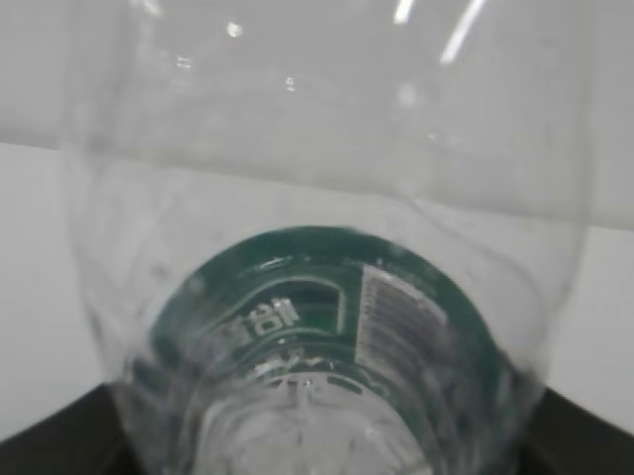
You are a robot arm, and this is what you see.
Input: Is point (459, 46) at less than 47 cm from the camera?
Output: yes
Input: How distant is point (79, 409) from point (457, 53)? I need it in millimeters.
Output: I'd say 359 mm.
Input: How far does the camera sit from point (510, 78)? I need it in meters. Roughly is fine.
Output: Estimated at 0.37 m.
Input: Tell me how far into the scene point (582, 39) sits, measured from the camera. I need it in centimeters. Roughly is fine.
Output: 35 cm from the camera.
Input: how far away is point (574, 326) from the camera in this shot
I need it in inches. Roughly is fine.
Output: About 12 in from the camera.
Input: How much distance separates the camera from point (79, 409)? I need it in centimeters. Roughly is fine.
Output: The camera is 7 cm from point (79, 409).
